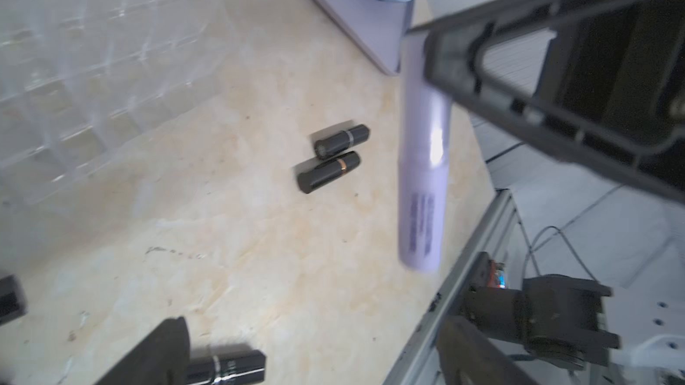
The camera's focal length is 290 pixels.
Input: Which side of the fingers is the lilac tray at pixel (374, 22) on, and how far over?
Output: Roughly 10 cm to the right.
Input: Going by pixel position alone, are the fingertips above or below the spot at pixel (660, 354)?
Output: The fingertips appear above the spot at pixel (660, 354) in the photo.
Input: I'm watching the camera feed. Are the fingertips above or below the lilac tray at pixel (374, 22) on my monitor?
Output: In the photo, the fingertips are below the lilac tray at pixel (374, 22).
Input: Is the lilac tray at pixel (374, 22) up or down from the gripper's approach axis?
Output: The gripper should go up.
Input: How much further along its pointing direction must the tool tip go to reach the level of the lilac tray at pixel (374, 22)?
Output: 38 cm in the pointing direction.
